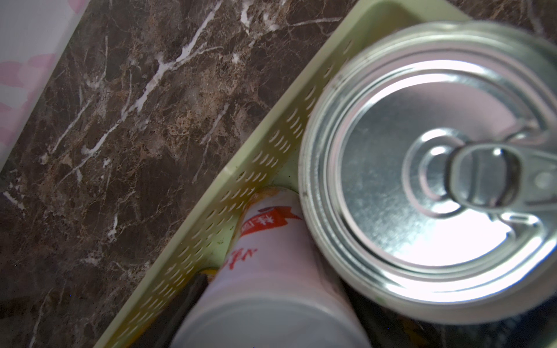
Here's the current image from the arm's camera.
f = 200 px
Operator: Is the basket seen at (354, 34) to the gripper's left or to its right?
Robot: Right
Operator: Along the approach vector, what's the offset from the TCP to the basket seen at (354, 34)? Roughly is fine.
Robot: Around 2 inches
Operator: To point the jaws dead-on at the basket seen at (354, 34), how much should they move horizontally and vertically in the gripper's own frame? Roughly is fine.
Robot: 2 inches to the right, then 4 inches up
